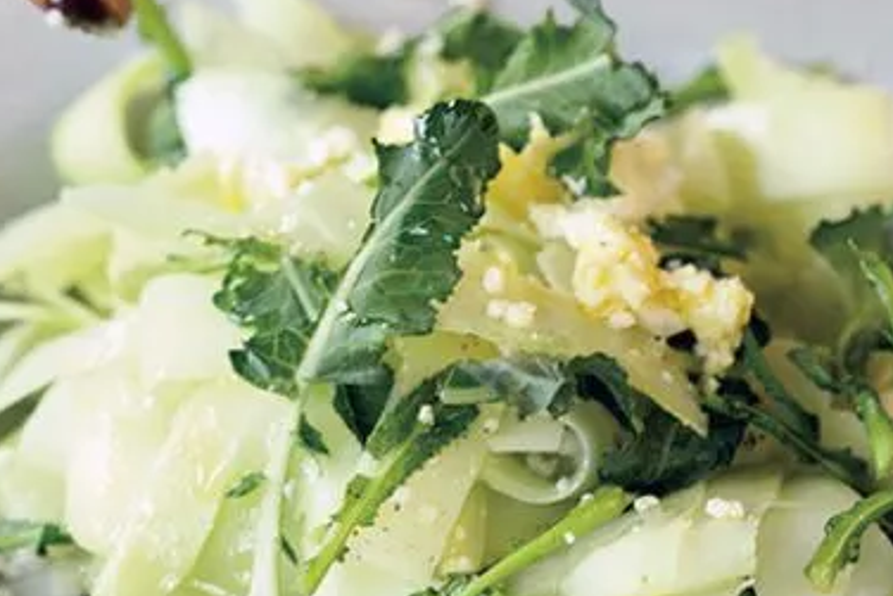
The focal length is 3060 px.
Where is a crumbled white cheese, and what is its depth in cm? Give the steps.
Pixel: (644, 283)
Edges: (530, 210), (739, 340)
Size in pixels = √((739 - 530)² + (340 - 210)²) = 246 px
True size ≈ 4.5 cm
Distance = focal length × true size / size in pixels = 3060 × 4.5 / 246 = 56.0 cm
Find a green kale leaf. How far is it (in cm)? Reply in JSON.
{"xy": [575, 91], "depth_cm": 59.0}
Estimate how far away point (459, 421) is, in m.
0.54
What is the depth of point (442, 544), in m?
0.54
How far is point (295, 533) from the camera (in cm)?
55.4
